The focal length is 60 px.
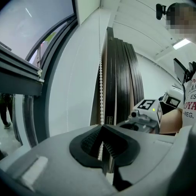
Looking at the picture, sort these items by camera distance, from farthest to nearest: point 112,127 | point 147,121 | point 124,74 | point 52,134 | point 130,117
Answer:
point 124,74 → point 52,134 → point 130,117 → point 147,121 → point 112,127

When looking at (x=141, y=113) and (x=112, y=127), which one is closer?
(x=112, y=127)

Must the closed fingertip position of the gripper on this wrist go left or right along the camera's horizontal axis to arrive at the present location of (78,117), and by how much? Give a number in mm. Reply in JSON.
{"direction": "left", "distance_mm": 113}

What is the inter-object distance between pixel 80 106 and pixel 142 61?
2.406 meters

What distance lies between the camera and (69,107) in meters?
0.287

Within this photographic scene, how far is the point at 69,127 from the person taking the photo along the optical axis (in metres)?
0.284

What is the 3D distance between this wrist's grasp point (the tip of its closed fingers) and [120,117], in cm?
40.6

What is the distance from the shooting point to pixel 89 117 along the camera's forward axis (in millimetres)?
294

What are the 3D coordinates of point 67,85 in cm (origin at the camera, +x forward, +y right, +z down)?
(28.8, -16.3, -6.8)

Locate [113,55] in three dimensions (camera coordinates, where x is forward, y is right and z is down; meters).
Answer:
(0.359, 0.112, -0.316)

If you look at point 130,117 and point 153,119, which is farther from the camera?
point 130,117

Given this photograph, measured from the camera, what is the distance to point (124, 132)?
6.9cm

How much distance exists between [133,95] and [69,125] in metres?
0.555

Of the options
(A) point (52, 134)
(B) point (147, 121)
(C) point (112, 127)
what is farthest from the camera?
(A) point (52, 134)

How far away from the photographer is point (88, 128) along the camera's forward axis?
0.294 feet

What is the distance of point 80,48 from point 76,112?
0.394m

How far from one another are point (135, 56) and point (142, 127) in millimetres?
747

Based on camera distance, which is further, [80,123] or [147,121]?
[80,123]

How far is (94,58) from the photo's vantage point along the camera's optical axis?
29.8 cm

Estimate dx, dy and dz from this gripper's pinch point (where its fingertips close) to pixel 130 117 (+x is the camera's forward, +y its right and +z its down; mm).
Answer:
(62, 97, 15)

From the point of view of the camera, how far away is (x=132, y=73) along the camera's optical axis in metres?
0.485

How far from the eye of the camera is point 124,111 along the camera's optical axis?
1.527 feet

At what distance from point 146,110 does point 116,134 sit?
12.9 centimetres

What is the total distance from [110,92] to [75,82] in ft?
0.699

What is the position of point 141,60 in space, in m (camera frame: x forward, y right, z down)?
(1.464, 1.451, -1.261)

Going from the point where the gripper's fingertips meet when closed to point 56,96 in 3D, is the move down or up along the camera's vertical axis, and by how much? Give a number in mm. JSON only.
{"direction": "up", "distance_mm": 56}

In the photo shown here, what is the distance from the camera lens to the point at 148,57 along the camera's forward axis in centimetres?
135.6
